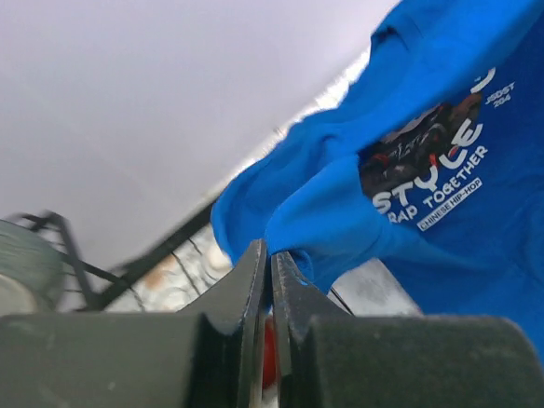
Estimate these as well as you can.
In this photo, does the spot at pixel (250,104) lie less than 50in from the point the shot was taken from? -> Yes.
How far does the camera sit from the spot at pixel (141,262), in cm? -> Approx. 58.4cm.
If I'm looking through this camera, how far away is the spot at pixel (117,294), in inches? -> Approx. 23.6in.
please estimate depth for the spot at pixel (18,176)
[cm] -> Approx. 46.5cm.
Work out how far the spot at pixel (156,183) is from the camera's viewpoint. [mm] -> Approx. 610mm.
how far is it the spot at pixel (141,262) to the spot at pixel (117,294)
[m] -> Approx. 0.073m.
